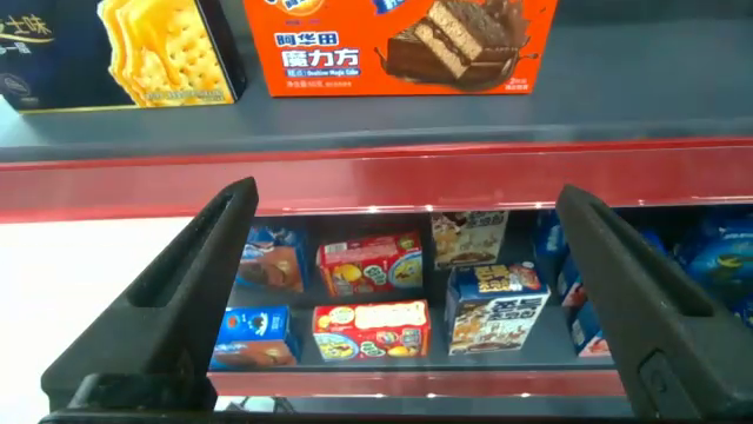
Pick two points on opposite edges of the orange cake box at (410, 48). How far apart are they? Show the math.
Physical size ≈ 16.5 cm
Edges: (257, 48), (544, 48)
Size in the image = 544 − 257 = 287 px
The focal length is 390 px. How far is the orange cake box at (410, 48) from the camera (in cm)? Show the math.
Distance = focal length × physical size / size in the image = 390 × 16.5 / 287 = 22.4 cm
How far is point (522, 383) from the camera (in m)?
0.493
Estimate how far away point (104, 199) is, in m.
0.232
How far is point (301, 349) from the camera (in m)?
0.511
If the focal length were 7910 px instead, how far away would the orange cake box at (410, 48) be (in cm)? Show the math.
Distance = focal length × physical size / size in the image = 7910 × 16.5 / 287 = 454.8 cm
